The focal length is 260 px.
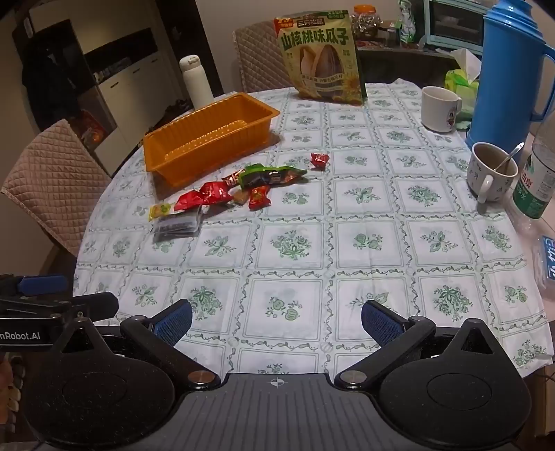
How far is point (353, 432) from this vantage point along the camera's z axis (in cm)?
3.9

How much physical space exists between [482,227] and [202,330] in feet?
1.311

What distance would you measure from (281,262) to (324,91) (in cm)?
48.3

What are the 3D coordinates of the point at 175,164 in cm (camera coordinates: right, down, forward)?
(-18.4, -13.6, 43.1)

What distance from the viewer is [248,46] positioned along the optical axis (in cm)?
103.2

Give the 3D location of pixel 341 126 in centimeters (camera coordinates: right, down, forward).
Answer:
(13.5, -24.0, 50.0)

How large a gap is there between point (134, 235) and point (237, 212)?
7.83 inches

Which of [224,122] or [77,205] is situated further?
[77,205]

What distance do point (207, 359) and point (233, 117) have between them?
21.62 inches

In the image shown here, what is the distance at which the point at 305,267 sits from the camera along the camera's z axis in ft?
1.019

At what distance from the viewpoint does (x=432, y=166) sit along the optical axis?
0.380 m

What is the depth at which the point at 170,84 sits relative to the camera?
2611 millimetres

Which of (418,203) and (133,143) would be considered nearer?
(418,203)

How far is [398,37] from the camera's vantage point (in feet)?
2.687

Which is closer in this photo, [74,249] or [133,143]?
[74,249]

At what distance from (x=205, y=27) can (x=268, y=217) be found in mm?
1478

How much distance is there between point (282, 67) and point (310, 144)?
0.942 metres

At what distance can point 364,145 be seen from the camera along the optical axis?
443 mm

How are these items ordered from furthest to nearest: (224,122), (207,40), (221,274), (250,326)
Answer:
(207,40), (224,122), (221,274), (250,326)

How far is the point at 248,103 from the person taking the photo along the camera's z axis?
537 mm

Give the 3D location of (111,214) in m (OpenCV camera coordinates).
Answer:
(-0.354, -0.053, 0.472)

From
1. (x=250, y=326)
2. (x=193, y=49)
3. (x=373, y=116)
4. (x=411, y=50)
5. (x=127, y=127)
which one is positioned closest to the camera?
(x=250, y=326)

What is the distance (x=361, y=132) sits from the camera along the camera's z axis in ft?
1.551
